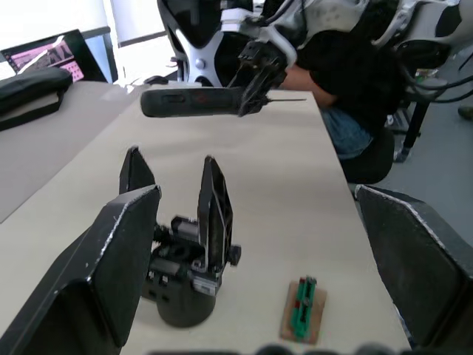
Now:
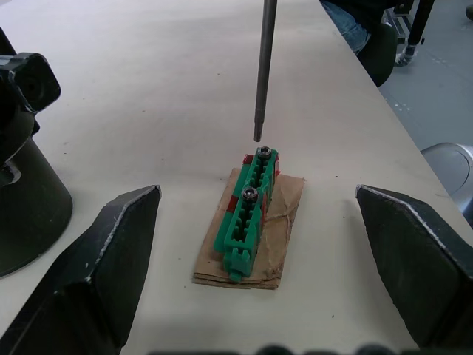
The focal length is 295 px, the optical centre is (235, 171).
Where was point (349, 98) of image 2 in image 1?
[350, 241]
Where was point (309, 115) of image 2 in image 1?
[329, 251]
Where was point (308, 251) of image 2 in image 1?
[329, 330]
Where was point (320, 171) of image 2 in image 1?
[334, 288]
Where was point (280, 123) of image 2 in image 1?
[313, 255]
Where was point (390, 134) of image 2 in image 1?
[371, 269]
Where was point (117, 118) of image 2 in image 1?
hidden
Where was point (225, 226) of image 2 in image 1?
[295, 315]
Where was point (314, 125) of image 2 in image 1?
[331, 258]
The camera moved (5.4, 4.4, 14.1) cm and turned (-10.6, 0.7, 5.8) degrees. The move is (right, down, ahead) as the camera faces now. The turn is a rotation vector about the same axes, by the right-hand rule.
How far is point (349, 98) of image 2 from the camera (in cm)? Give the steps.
Same point in image 1: (350, 241)
Lens distortion: small
Corrected for the turn = (350, 241) rotated by (10.6, -0.7, -5.8) degrees = (347, 174)
Shift in y = 174 − 98 = 76 px
Pixels from centre = 174 − 171 = 3 px
Depth = (focal length × move down − pixels from centre × move ahead) / shift = (295 × 4.4 − 3 × 14.1) / 76 = (1298 − 42.3) / 76 = 1255.7 / 76 = 16.5 cm
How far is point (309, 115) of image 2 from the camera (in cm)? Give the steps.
Same point in image 1: (329, 251)
Lens distortion: small
Corrected for the turn = (329, 251) rotated by (10.6, -0.7, -5.8) degrees = (327, 185)
Shift in y = 185 − 115 = 70 px
Pixels from centre = 185 − 171 = 14 px
Depth = (focal length × move down − pixels from centre × move ahead) / shift = (295 × 4.4 − 14 × 14.1) / 70 = (1298 − 197.4) / 70 = 1100.6 / 70 = 15.7 cm
